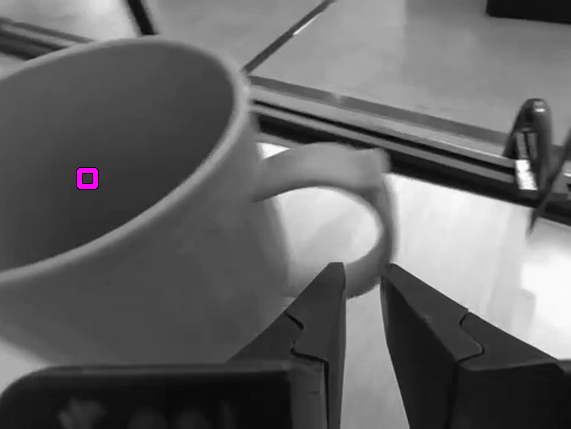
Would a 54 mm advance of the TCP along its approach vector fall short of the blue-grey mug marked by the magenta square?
No.
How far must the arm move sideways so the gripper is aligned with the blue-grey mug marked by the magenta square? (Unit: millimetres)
Left 97 mm.
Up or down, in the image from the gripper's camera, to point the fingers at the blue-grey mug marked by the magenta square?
Up.
